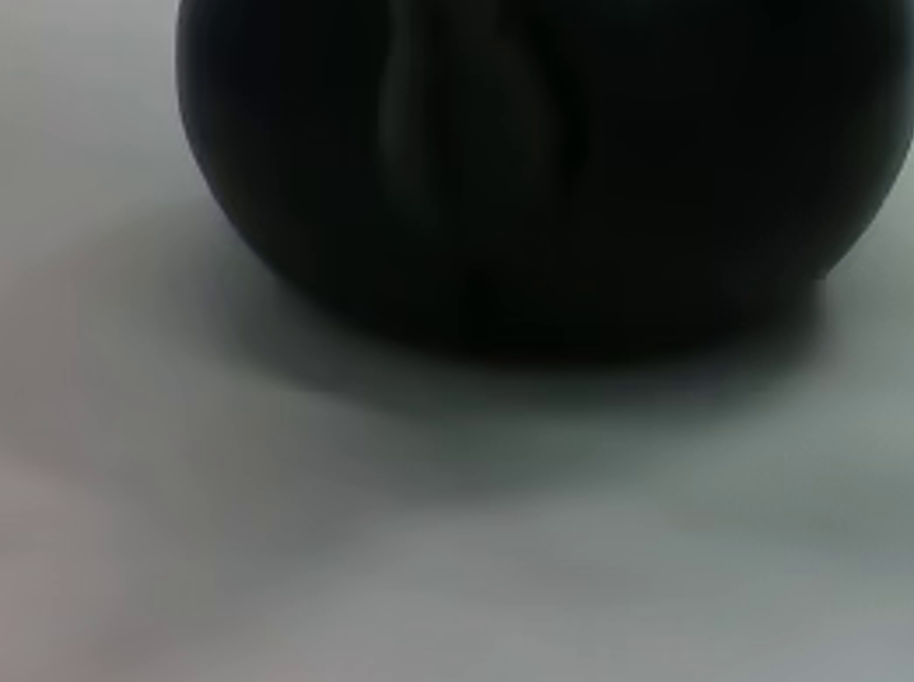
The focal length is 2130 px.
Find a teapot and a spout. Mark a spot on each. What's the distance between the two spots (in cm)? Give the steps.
Teapot: at (555, 40), depth ~ 32.3 cm
Spout: at (471, 110), depth ~ 29.2 cm
Offset across the image ~ 1.4 cm
Depth offset = 32.3 - 29.2 = 3.1 cm
Straight-line distance = sqrt(offset across the image**2 + depth offset**2) = sqrt(1.4**2 + 3.1**2) = 3.4 cm
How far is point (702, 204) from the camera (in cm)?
34.0
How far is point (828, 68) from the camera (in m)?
0.352
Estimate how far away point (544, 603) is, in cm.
29.7
